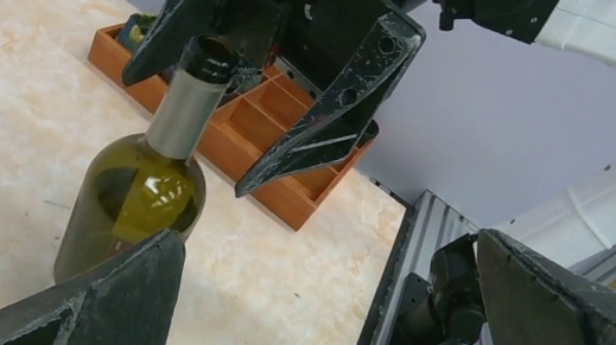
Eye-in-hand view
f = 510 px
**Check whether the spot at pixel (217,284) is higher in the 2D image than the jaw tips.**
No.

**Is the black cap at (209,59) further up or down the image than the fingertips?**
Up.

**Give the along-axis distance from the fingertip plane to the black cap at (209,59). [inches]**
5.0 inches.

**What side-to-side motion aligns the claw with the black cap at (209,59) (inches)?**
2.3 inches to the left.

